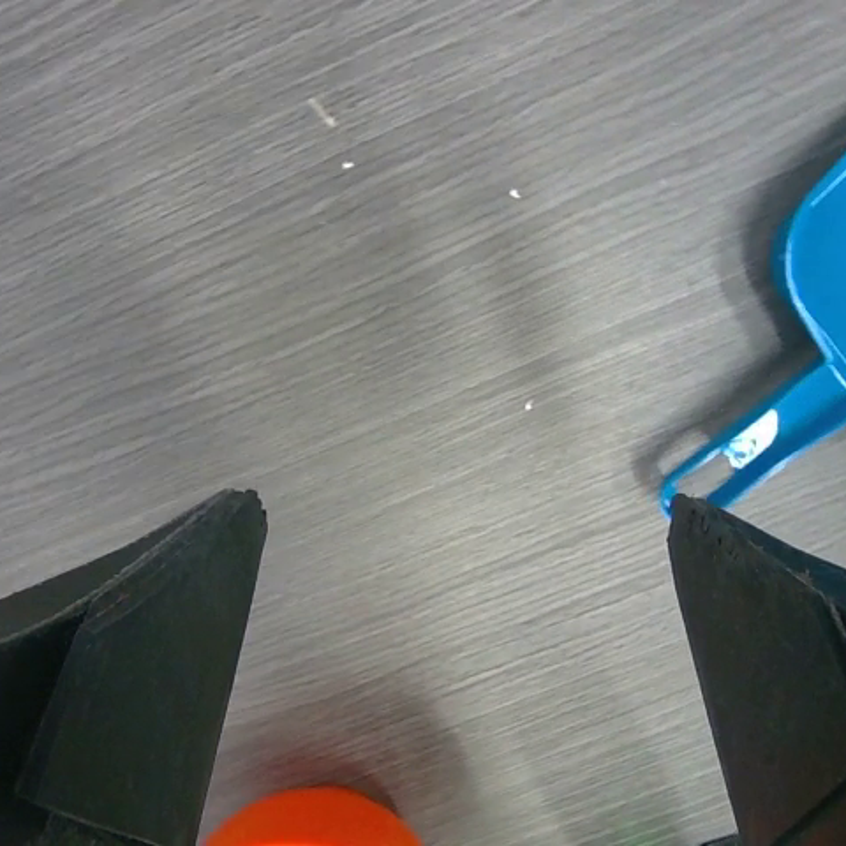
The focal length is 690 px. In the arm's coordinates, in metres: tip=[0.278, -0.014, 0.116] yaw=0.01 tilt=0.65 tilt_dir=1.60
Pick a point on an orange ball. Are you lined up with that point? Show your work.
Orange ball: pixel (296, 820)
Going straight down, the gripper lands at: (473, 412)
Gap right in the picture ≈ -0.062 m
Gap up in the picture ≈ -0.139 m
Picture right, in the arm's axes = (cos(yaw), sin(yaw)) = (cos(0.01), sin(0.01)) = (1.000, 0.010)
Picture up, in the arm's axes = (-sin(yaw), cos(yaw)) = (-0.010, 1.000)
Move = gap right × picture right + gap up × picture up = -0.062 × (1.000, 0.010) + (-0.139) × (-0.010, 1.000) = (-0.061, -0.140) m
Target = tip + move = (0.278, -0.014) + (-0.061, -0.140) = (0.217, -0.154) m
Length of the move = √((-0.061)² + (-0.140)²) = 0.153 m
Lined up (within 0.02 m)? 0.153 ≥ 0.02, so no
